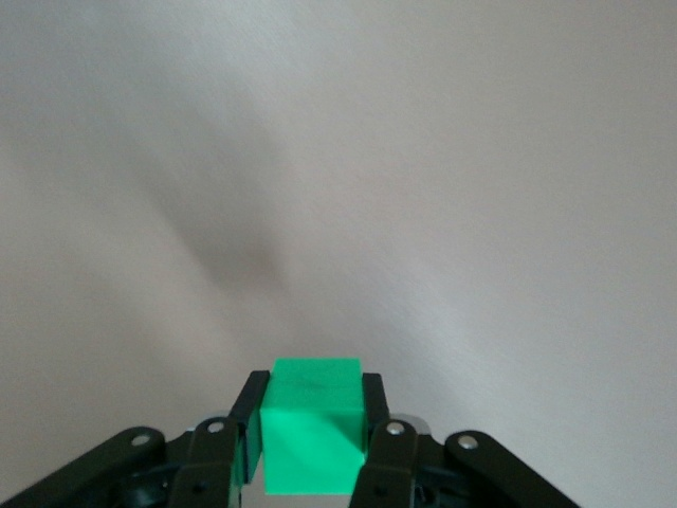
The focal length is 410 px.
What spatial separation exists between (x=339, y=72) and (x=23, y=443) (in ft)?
0.943

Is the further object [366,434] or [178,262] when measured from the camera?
[178,262]

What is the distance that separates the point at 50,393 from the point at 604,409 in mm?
364

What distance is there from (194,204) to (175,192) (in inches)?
0.48

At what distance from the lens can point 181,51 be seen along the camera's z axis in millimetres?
211

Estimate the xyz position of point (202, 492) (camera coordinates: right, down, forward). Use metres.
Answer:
(-0.029, 0.048, 0.084)

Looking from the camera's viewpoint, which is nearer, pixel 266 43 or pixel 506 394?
pixel 266 43

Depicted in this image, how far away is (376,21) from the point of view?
21.4 centimetres

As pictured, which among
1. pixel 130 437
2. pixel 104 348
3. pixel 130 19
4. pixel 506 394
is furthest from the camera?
pixel 506 394

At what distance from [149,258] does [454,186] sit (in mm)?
180

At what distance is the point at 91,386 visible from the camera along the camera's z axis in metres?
0.245

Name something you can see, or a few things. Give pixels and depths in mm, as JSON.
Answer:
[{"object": "green cube", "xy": [313, 439], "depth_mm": 126}]

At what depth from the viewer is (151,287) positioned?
237mm

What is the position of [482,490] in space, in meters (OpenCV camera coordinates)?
(0.034, 0.055, 0.097)

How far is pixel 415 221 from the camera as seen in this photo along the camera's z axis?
0.242 metres

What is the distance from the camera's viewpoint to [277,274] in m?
0.243

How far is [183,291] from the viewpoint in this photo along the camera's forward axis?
24.0 centimetres

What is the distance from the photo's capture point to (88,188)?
221 millimetres
